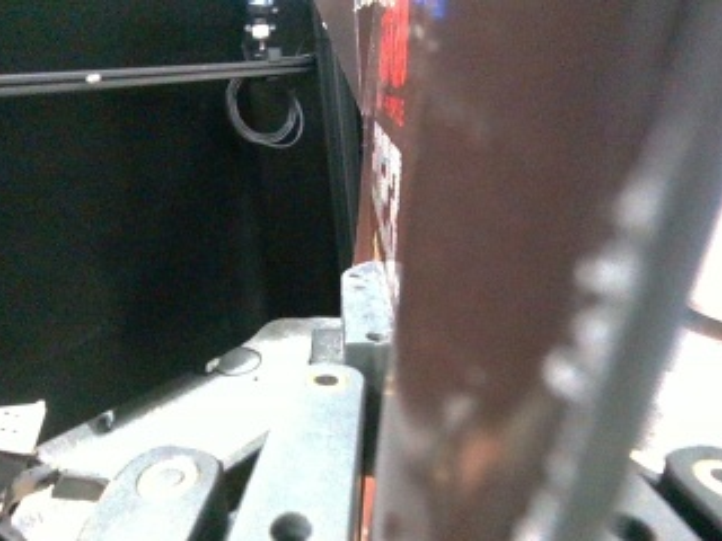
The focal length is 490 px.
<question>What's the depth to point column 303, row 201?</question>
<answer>66.4 inches</answer>
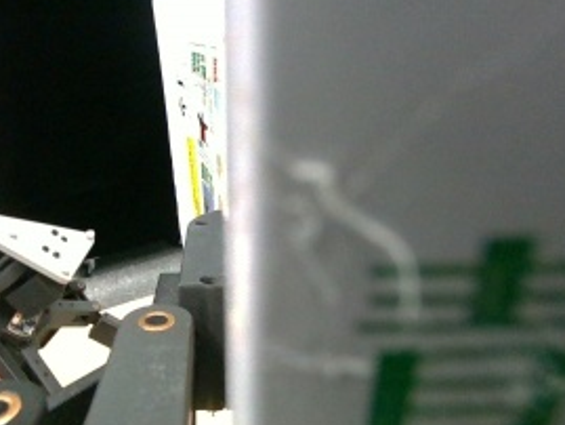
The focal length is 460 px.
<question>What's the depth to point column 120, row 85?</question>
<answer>48.2 inches</answer>
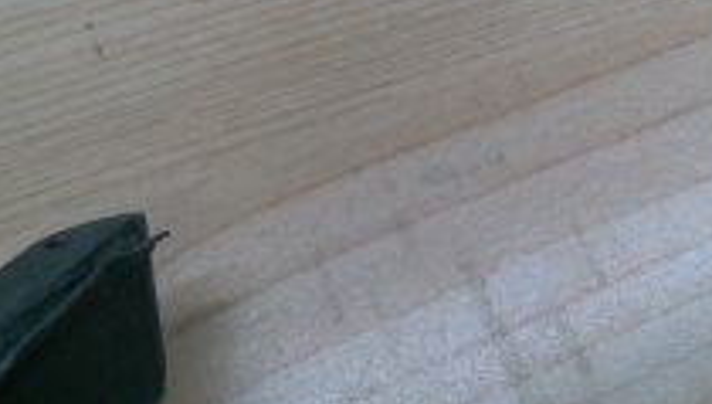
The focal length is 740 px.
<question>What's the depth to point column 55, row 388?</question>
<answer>2.7 inches</answer>
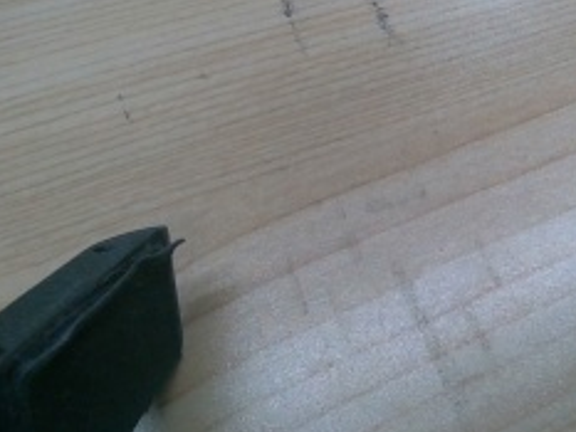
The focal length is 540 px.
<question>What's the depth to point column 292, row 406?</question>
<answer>3.7 inches</answer>
